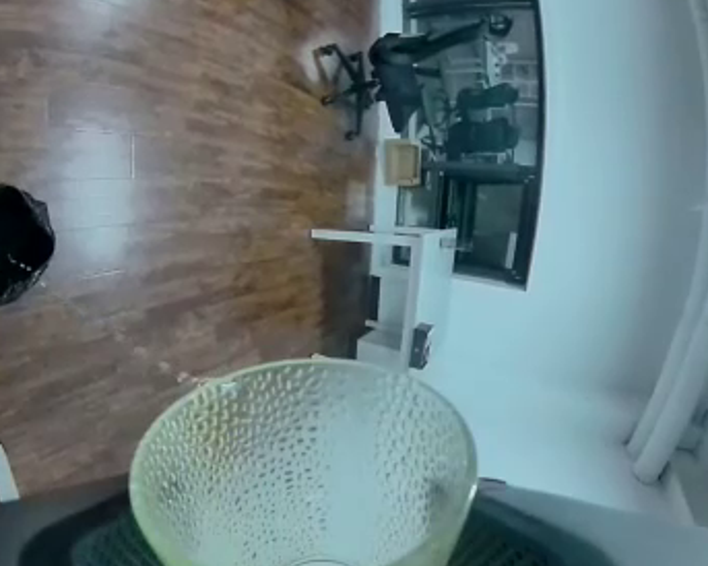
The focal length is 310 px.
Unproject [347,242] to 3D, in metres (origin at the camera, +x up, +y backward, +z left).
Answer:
(0.294, -2.279, 0.042)

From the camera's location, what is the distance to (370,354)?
94.79 inches

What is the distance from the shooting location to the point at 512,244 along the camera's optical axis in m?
2.41

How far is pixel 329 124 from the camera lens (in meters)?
1.92

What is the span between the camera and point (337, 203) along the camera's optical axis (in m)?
2.10

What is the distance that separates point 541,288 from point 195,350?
224.0 cm

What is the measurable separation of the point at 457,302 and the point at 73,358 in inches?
94.44

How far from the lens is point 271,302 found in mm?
1634

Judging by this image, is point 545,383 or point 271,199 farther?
point 545,383

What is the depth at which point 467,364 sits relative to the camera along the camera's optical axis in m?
2.47

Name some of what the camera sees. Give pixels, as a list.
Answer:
- dimpled cup [304,494]

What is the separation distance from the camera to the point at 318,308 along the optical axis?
2037 mm

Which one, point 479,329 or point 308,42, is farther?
point 479,329

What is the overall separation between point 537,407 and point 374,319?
148.5cm

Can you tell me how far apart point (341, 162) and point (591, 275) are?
1.87m

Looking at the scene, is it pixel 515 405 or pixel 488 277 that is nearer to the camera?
pixel 515 405

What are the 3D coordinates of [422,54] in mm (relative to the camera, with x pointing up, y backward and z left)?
(1175, -1460, -376)

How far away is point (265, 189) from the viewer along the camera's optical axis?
59.16 inches
